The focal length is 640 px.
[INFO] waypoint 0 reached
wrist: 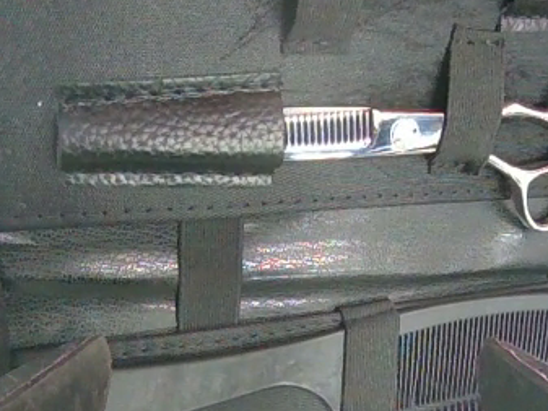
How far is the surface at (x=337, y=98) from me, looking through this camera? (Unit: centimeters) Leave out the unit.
17.5
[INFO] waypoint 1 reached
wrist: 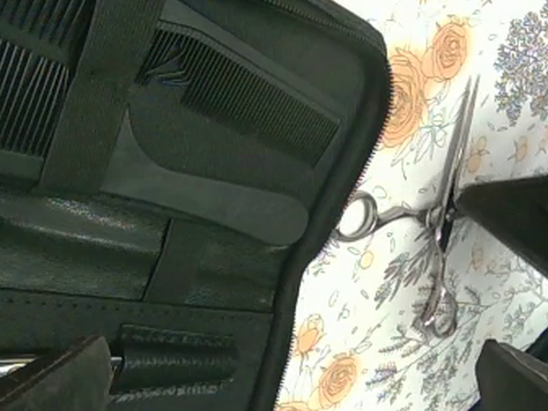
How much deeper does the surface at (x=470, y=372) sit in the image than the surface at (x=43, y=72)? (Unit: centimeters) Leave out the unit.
22.3
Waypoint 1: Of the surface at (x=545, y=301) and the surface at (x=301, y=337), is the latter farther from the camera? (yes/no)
no
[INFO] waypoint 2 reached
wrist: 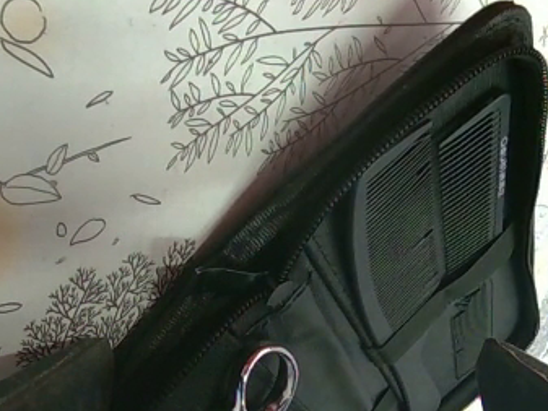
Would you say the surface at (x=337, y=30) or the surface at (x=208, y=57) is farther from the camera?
surface at (x=337, y=30)
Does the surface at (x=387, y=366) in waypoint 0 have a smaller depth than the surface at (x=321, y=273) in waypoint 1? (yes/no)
yes
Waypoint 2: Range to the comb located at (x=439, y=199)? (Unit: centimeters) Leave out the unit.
20.1
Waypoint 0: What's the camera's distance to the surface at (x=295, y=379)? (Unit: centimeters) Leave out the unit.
18.7
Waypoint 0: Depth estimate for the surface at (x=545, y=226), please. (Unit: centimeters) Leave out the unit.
20.7
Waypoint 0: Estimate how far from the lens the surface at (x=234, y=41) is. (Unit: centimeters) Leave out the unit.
16.1
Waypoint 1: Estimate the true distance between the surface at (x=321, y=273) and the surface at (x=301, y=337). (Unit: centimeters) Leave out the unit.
3.1
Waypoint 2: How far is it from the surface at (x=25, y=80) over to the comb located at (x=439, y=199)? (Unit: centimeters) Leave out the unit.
13.1
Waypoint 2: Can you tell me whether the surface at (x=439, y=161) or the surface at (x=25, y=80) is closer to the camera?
surface at (x=25, y=80)
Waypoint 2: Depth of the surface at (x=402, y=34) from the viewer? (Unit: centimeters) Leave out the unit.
19.1
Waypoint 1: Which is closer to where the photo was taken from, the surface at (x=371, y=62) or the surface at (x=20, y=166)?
surface at (x=20, y=166)
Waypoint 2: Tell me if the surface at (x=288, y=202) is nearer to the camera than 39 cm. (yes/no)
yes
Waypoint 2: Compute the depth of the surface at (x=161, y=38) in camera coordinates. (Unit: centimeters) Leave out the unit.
13.0
